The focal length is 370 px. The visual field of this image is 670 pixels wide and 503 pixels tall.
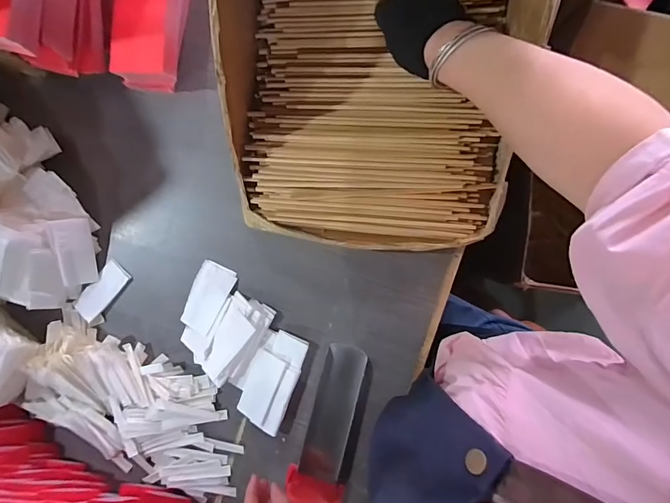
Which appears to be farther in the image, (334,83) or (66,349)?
(66,349)

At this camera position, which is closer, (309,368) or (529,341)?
(529,341)

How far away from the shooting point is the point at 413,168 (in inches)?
16.95

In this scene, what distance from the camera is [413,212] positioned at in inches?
17.35

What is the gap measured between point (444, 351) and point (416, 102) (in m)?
0.287

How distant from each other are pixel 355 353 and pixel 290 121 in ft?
1.013

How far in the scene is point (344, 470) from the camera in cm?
48.5

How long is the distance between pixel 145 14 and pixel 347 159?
1.081 ft

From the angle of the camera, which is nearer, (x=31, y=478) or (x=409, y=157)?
(x=409, y=157)

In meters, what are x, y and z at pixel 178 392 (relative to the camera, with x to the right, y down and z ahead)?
(-0.221, 0.198, 0.507)

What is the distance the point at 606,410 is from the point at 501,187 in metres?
0.258

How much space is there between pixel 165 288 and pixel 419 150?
39.7 centimetres

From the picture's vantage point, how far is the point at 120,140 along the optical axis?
547mm

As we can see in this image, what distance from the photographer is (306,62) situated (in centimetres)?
46.4

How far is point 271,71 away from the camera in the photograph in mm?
467

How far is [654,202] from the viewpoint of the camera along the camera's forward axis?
22.2cm

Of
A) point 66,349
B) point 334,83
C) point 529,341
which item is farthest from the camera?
point 66,349

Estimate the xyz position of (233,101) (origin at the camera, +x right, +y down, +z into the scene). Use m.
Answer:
(-0.111, -0.162, 0.397)

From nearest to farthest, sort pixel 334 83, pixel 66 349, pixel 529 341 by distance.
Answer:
1. pixel 529 341
2. pixel 334 83
3. pixel 66 349

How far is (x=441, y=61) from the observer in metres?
0.350

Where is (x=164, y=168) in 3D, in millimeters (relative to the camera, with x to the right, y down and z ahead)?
(-254, -123, 536)

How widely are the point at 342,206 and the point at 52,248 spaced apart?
1.345 ft

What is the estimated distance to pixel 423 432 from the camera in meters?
0.303
